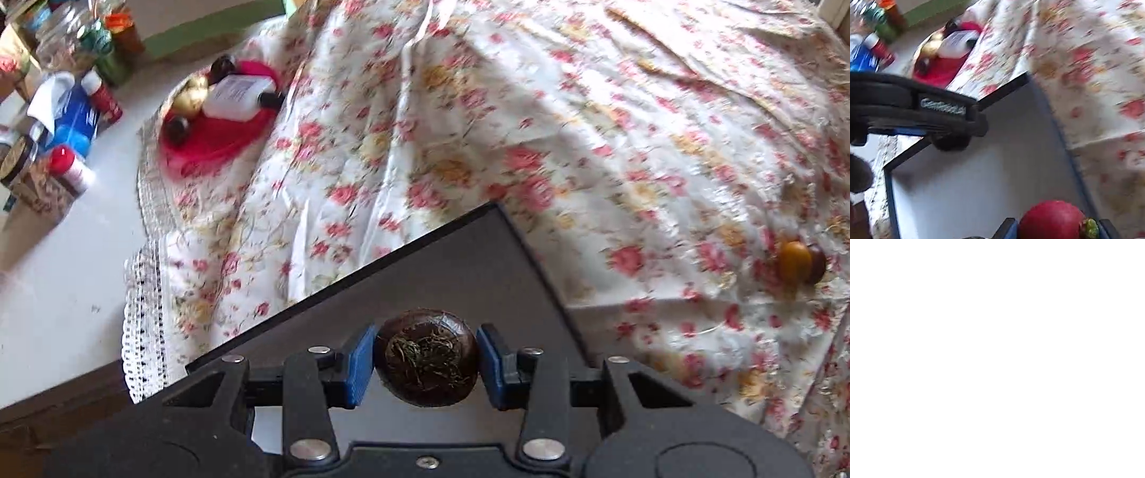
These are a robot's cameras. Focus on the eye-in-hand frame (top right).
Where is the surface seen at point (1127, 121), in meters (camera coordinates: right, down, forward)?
(0.119, 0.001, 0.279)

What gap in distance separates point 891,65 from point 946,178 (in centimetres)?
55.9

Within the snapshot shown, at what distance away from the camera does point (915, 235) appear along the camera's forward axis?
34.6cm

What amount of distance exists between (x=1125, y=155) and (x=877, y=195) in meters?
0.372

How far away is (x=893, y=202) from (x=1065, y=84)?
24.2 cm

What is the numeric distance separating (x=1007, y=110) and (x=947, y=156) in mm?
101

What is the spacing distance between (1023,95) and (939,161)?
13.8 cm

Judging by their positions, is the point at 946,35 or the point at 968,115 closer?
the point at 968,115

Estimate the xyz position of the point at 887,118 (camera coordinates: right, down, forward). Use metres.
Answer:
(-0.048, -0.001, 0.134)

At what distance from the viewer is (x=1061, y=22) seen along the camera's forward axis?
0.418m

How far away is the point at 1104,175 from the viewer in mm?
277

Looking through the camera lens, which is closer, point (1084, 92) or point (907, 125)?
point (907, 125)

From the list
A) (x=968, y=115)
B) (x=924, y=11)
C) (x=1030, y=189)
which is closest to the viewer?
(x=968, y=115)

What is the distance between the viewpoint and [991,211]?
0.323 metres

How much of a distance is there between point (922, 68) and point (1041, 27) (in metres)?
0.336

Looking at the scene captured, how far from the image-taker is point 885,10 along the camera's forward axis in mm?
876

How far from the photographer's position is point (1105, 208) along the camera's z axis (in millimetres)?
267

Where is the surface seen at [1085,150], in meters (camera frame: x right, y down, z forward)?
(0.085, 0.030, 0.306)

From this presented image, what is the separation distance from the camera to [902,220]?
0.348 meters

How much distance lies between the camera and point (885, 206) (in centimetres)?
45.4

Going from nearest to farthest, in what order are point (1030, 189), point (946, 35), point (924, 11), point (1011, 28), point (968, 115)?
point (968, 115), point (1030, 189), point (1011, 28), point (946, 35), point (924, 11)

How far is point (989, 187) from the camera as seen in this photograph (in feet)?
1.121
